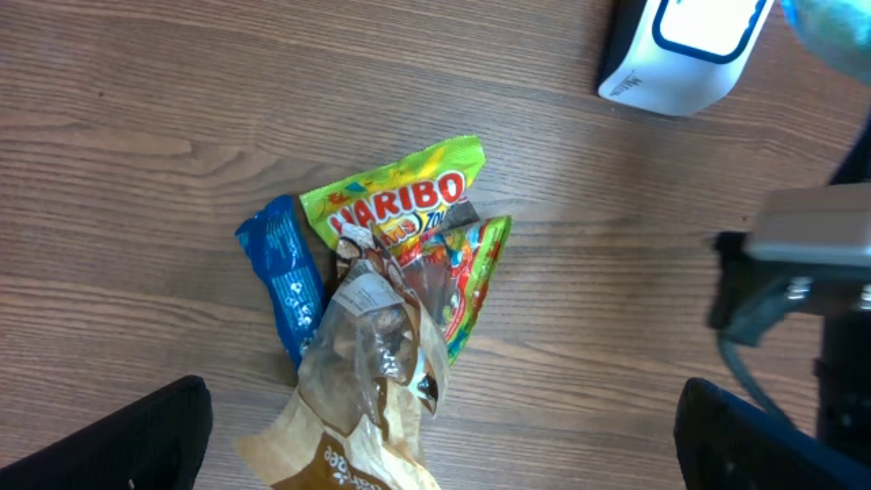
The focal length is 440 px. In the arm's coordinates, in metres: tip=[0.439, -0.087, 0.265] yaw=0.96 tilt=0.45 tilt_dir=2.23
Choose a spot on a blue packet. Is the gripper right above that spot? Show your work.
Blue packet: pixel (267, 233)
Going straight down, the gripper lands at: (394, 288)
Offset right in the picture: about -0.086 m
Offset up in the picture: about 0.035 m
Picture right, in the arm's axes = (cos(yaw), sin(yaw)) = (cos(0.96), sin(0.96)) = (0.574, 0.819)
Picture up, in the arm's axes = (-sin(yaw), cos(yaw)) = (-0.819, 0.574)
Move = offset right * picture right + offset up * picture up = -0.086 * (0.574, 0.819) + 0.035 * (-0.819, 0.574) = (-0.078, -0.050) m
New position = tip + move = (0.439, -0.087) + (-0.078, -0.050) = (0.361, -0.137) m
Distance to move = sqrt((-0.078)^2 + (-0.050)^2) = 0.093 m
Lined up (within 0.02 m)? 0.093 >= 0.02, so no
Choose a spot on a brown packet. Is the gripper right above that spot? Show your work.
Brown packet: pixel (340, 443)
Going straight down, the gripper lands at: (394, 288)
Offset right in the picture: about -0.034 m
Offset up in the picture: about -0.093 m
Picture right, in the arm's axes = (cos(yaw), sin(yaw)) = (cos(0.96), sin(0.96)) = (0.574, 0.819)
Picture up, in the arm's axes = (-sin(yaw), cos(yaw)) = (-0.819, 0.574)
Move = offset right * picture right + offset up * picture up = -0.034 * (0.574, 0.819) + (-0.093) * (-0.819, 0.574) = (0.057, -0.081) m
New position = tip + move = (0.439, -0.087) + (0.057, -0.081) = (0.496, -0.168) m
Distance to move = sqrt(0.057^2 + (-0.081)^2) = 0.099 m
Lined up (within 0.02 m)? 0.099 >= 0.02, so no
